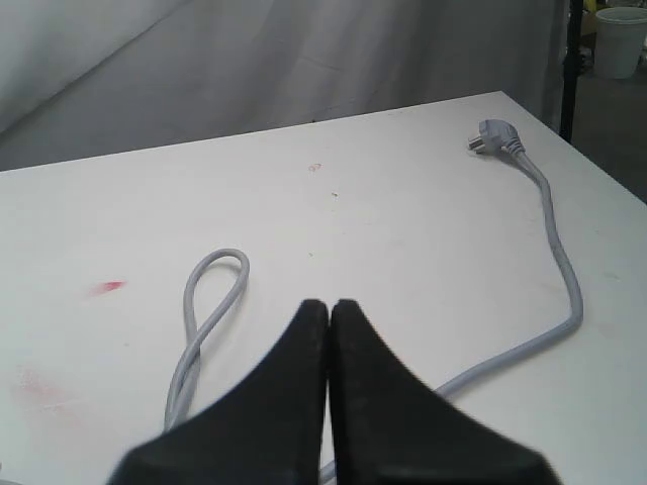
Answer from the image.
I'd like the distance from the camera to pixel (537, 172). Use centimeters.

about 48.6 cm

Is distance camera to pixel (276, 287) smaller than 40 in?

yes

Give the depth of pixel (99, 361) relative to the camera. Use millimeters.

about 355 mm

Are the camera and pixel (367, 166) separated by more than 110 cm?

no

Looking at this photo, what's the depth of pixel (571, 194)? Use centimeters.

about 46.1 cm

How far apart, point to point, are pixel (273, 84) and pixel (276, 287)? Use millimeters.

about 611 mm

